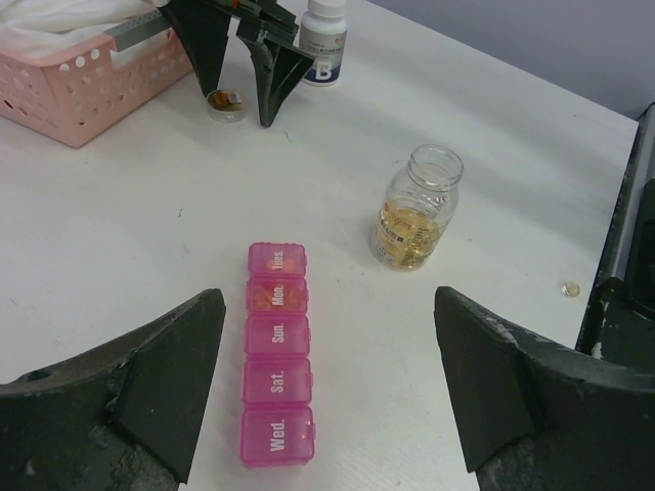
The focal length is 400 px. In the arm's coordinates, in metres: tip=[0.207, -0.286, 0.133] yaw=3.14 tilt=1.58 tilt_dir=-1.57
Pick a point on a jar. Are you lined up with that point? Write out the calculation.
Jar: pixel (420, 205)
Spot straight below the gripper: (304, 391)
Error right in the image ≈ 0.068 m
Error up in the image ≈ 0.110 m
Image right, in the arm's axes = (cos(yaw), sin(yaw)) = (cos(3.14), sin(3.14)) = (-1.000, 0.002)
Image up, in the arm's axes = (-sin(yaw), cos(yaw)) = (-0.002, -1.000)
Move = error right × image right + error up × image up = 0.068 × (-1.000, 0.002) + 0.110 × (-0.002, -1.000) = (-0.068, -0.110) m
New position = tip + move = (0.207, -0.286) + (-0.068, -0.110) = (0.139, -0.396) m
Distance to move = √((-0.068)² + (-0.110)²) = 0.129 m
Lined up (within 0.02 m)? 0.129 ≥ 0.02, so no
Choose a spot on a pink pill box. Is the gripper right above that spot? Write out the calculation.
Pink pill box: pixel (278, 437)
Spot straight below the gripper: (304, 391)
Error right in the image ≈ -0.013 m
Error up in the image ≈ -0.025 m
Image right, in the arm's axes = (cos(yaw), sin(yaw)) = (cos(3.14), sin(3.14)) = (-1.000, 0.002)
Image up, in the arm's axes = (-sin(yaw), cos(yaw)) = (-0.002, -1.000)
Move = error right × image right + error up × image up = -0.013 × (-1.000, 0.002) + (-0.025) × (-0.002, -1.000) = (0.013, 0.025) m
New position = tip + move = (0.207, -0.286) + (0.013, 0.025) = (0.220, -0.261) m
Distance to move = √(0.013² + 0.025²) = 0.028 m
Lined up (within 0.02 m)? 0.028 ≥ 0.02, so no
